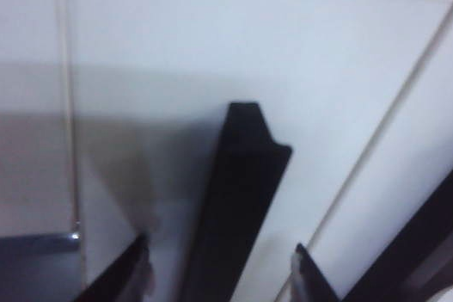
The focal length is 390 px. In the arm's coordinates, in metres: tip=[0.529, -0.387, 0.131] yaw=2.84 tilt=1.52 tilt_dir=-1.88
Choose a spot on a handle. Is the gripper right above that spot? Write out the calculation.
Handle: at (237, 199)
Going straight down, the gripper lands at: (214, 252)
Error right in the picture ≈ 0.002 m
Error up in the picture ≈ -0.004 m
Picture right, in the arm's axes = (cos(yaw), sin(yaw)) = (cos(2.84), sin(2.84)) = (-0.955, 0.297)
Picture up, in the arm's axes = (-sin(yaw), cos(yaw)) = (-0.297, -0.955)
Move = error right × picture right + error up × picture up = 0.002 × (-0.955, 0.297) + (-0.004) × (-0.297, -0.955) = (-0.001, 0.004) m
Goal = tip + move = (0.529, -0.387) + (-0.001, 0.004) = (0.528, -0.383) m
Length of the move = √((-0.001)² + 0.004²) = 0.004 m
Lined up (within 0.02 m)? 0.004 < 0.02, so yes
